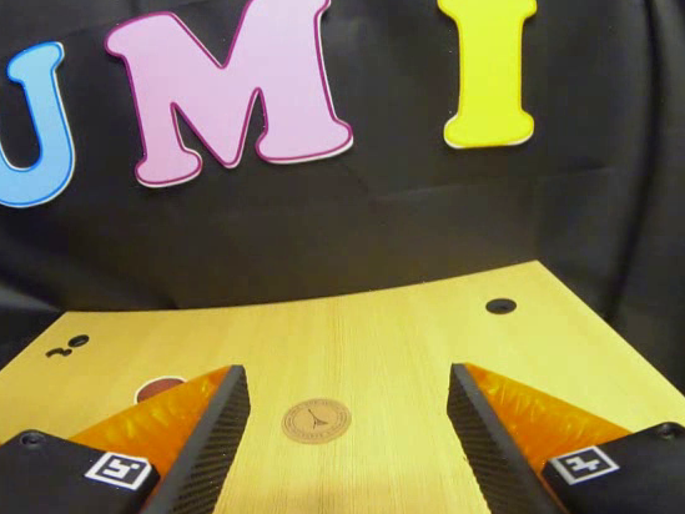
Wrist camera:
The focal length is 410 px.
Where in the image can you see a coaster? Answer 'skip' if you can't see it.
(317, 422)
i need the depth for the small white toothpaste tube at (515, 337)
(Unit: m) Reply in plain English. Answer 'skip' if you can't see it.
skip
